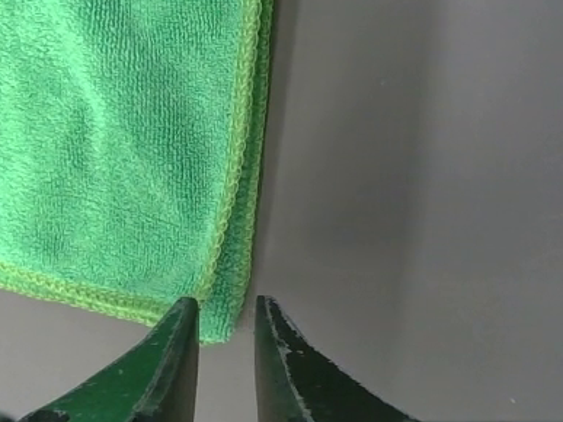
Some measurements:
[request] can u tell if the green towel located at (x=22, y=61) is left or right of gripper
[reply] The green towel located at (x=22, y=61) is positioned to the gripper's left.
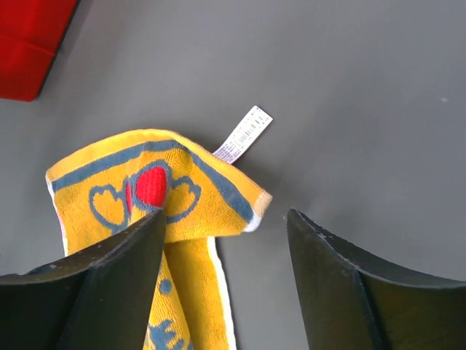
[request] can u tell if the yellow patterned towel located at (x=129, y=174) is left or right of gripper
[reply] The yellow patterned towel located at (x=129, y=174) is positioned to the gripper's left.
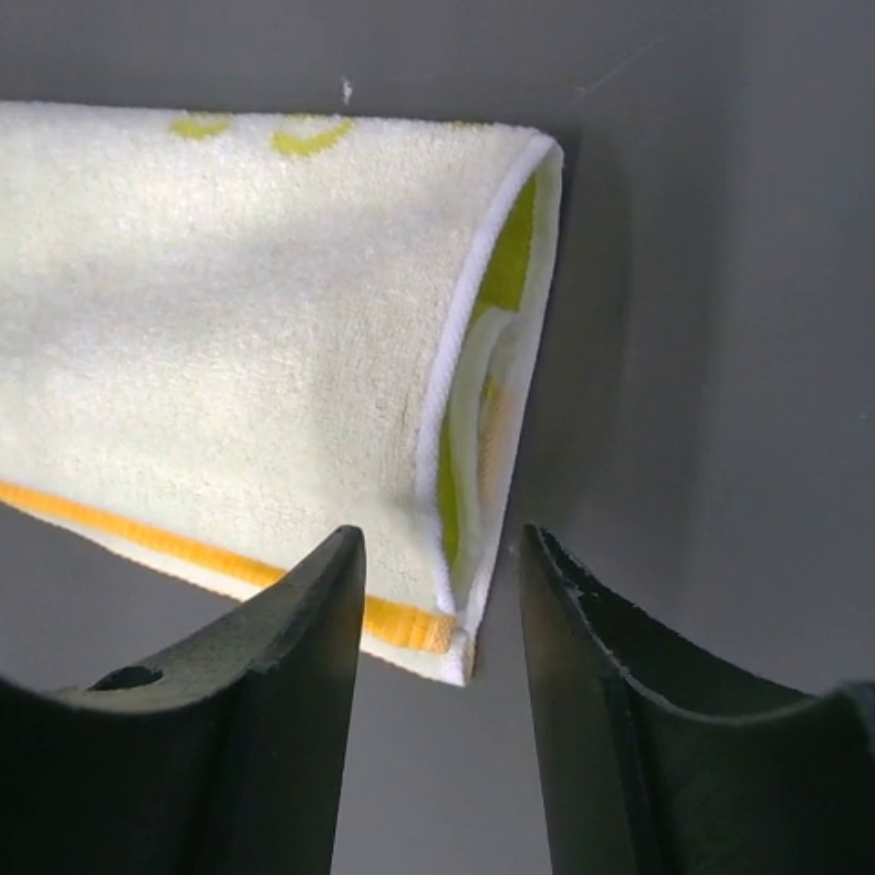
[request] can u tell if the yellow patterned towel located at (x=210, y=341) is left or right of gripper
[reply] The yellow patterned towel located at (x=210, y=341) is positioned to the gripper's left.
